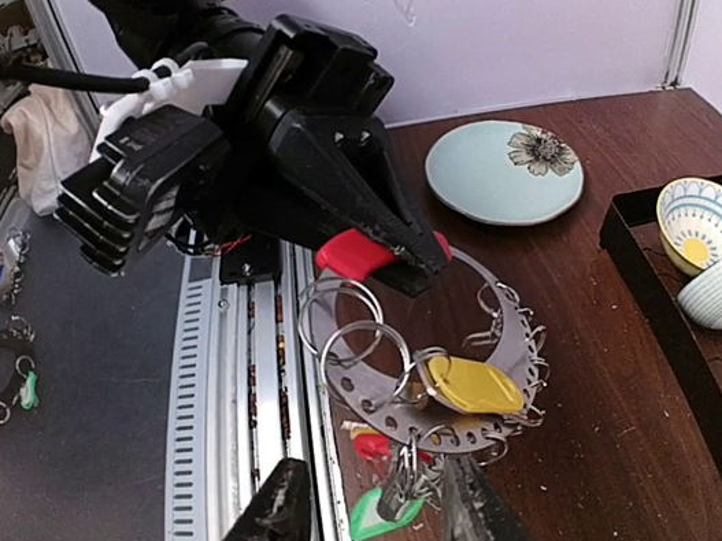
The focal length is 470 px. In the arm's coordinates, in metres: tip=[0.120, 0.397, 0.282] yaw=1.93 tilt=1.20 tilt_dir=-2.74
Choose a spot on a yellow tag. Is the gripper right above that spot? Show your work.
Yellow tag: pixel (471, 384)
Spot straight below the gripper: below the image
Offset right in the image ≈ 0.028 m
Offset up in the image ≈ 0.034 m
Image right, in the arm's axes = (cos(yaw), sin(yaw)) = (cos(1.93), sin(1.93)) = (-0.352, 0.936)
Image up, in the arm's axes = (-sin(yaw), cos(yaw)) = (-0.936, -0.352)
Move = offset right × image right + offset up × image up = 0.028 × (-0.352, 0.936) + 0.034 × (-0.936, -0.352) = (-0.042, 0.014) m
Goal = tip + move = (0.120, 0.397) + (-0.042, 0.014) = (0.078, 0.411) m
Distance to move = √((-0.042)² + 0.014²) = 0.044 m
Lined up (within 0.02 m)? 0.044 ≥ 0.02, so no
